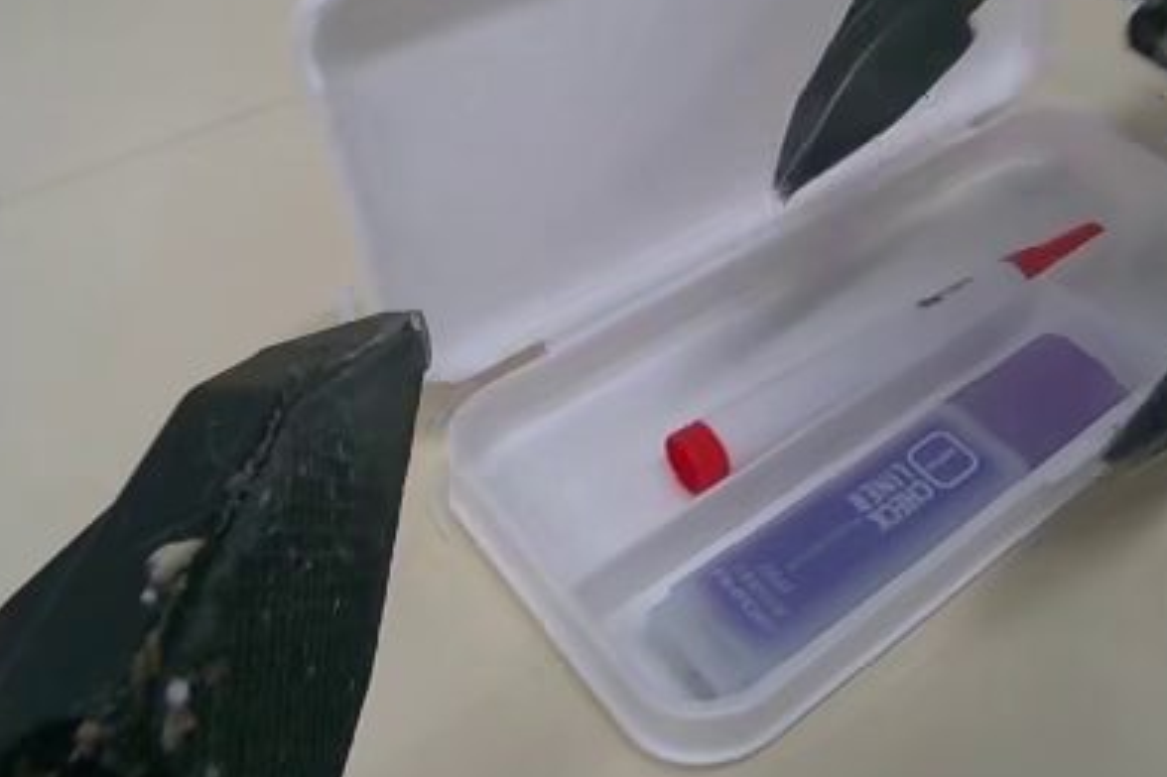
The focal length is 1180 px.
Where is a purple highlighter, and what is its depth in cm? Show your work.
Pixel: (832, 552)
Edge pixels: (855, 468), (919, 558)
Span in the image = √((919 − 855)² + (558 − 468)²) = 110 px
Physical span ≈ 2.2 cm
Depth = focal length × physical span ÷ span in the image = 1180 × 2.2 ÷ 110 = 23.6 cm
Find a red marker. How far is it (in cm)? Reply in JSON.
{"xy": [745, 430], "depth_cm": 25.8}
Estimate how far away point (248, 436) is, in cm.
7.2
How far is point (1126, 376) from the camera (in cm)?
27.8
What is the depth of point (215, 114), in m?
0.340
